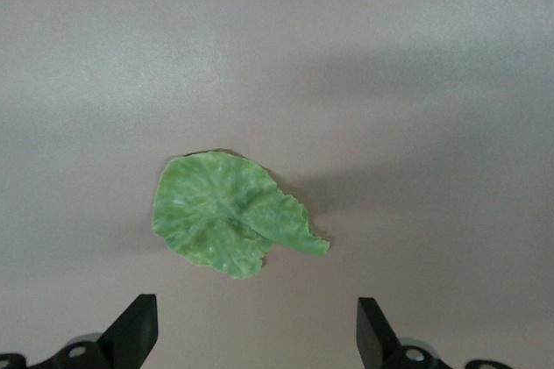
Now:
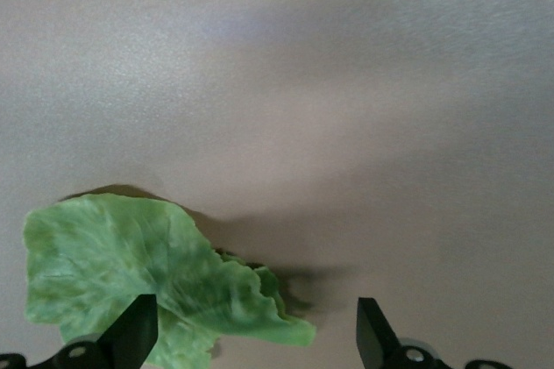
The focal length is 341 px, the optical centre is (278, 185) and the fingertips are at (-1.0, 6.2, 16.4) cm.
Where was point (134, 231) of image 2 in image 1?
[231, 176]
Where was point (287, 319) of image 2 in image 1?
[313, 236]
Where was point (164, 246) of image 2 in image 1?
[245, 187]
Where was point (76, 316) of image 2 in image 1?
[180, 231]
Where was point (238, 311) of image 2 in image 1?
[287, 228]
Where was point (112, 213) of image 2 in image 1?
[222, 163]
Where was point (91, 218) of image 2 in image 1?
[209, 165]
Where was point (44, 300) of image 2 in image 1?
[164, 217]
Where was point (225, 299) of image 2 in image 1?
[280, 219]
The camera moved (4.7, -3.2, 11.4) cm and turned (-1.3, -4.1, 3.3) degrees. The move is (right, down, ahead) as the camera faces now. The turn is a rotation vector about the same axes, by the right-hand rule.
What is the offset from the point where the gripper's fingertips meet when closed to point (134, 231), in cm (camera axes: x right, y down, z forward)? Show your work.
Match in image 1: (231, 176)
Lens distortion: small
Corrected for the turn = (231, 176) rotated by (1.3, 4.1, -3.3) degrees = (255, 170)
Parallax in x = 255 − 134 = 121 px
Pixels from centre = 255 − 278 = -23 px
Depth = (focal length × move right − pixels from centre × move ahead) ÷ parallax = (341 × 4.7 − (-23) × 11.4) ÷ 121 = (1602.7 − (-262.2)) ÷ 121 = 1864.9 ÷ 121 = 15.4 cm
Right of the camera = (x − centre x) × depth ÷ focal length = (134 − 278) × 15.4 ÷ 341 = -6.5 cm
Down from the camera = (y − centre y) × depth ÷ focal length = (231 − 185) × 15.4 ÷ 341 = 2.1 cm
Offset = (right, down, depth) − fingertips = (-6.5, 2.1, 15.4) − (-1.0, 6.2, 16.4) = (-5.5, -4.1, -1.0) cm
If I closed now, would that point be between the fingertips? no
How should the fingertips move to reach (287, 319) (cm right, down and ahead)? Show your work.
Match in image 1: (313, 236)
Lens distortion: small
Corrected for the turn = (313, 236) rotated by (1.3, 4.1, -3.3) degrees = (340, 226)
Parallax in y = 226 − 319 = -93 px
Pixels from centre = 226 − 185 = 41 px
Depth = (focal length × move down − pixels from centre × move ahead) ÷ parallax = (341 × (-3.2) − 41 × 11.4) ÷ (-93) = (-1091.2 − 467.4) ÷ (-93) = -1558.6 ÷ (-93) = 16.8 cm
Right of the camera = (x − centre x) × depth ÷ focal length = (287 − 278) × 16.8 ÷ 341 = 0.4 cm
Down from the camera = (y − centre y) × depth ÷ focal length = (319 − 185) × 16.8 ÷ 341 = 6.6 cm
Offset = (right, down, depth) − fingertips = (0.4, 6.6, 16.8) − (-1.0, 6.2, 16.4) = (1.4, 0.4, 0.4) cm
If I closed now, would that point be between the fingertips? yes
